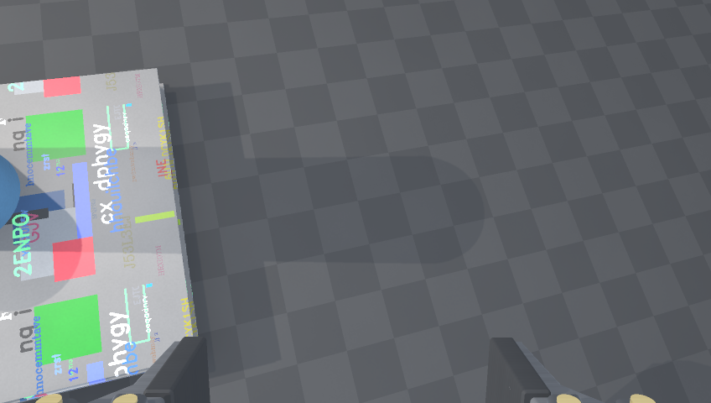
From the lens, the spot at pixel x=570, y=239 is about 22.5 cm away.
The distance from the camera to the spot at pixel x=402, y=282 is 20.5 cm.
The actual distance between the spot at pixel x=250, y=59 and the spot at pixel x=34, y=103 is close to 9.3 cm.
